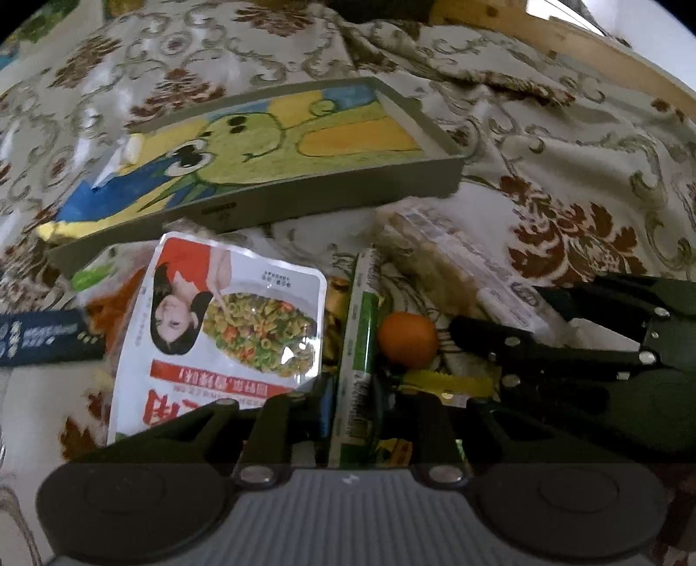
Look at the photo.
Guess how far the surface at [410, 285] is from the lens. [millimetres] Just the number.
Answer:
196
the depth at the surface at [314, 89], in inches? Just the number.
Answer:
14.1
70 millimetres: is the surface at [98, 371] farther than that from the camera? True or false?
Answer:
True
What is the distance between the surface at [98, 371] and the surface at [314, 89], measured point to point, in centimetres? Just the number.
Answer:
39.9
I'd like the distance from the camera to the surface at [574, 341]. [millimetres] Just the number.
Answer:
144
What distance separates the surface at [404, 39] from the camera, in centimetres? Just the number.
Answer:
40.6
